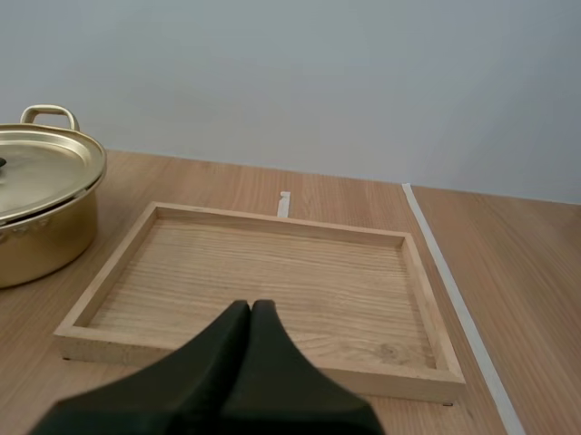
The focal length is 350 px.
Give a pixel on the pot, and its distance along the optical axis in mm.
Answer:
(41,227), 250 mm

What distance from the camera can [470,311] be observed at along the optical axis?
11.92 inches

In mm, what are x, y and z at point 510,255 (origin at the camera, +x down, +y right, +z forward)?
(37, 236, 377)

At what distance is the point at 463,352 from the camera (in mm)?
267

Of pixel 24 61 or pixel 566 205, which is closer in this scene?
pixel 24 61

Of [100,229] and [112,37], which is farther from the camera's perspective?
[112,37]

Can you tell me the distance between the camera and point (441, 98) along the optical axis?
1.365 feet

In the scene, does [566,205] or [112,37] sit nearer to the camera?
[112,37]

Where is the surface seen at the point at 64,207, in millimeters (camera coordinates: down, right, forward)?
(-10, -165, 252)

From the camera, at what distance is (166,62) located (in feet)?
1.338

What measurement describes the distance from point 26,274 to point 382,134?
0.395 m

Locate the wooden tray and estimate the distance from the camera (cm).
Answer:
(272, 221), 34.2 cm

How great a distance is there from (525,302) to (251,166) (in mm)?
348

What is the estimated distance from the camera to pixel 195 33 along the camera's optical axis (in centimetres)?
38.8

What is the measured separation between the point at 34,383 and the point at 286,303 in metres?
0.170

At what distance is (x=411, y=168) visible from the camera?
47.1 cm

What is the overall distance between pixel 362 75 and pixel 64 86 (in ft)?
1.192

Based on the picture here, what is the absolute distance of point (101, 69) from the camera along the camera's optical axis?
1.366 ft

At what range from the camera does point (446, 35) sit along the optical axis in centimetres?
37.8
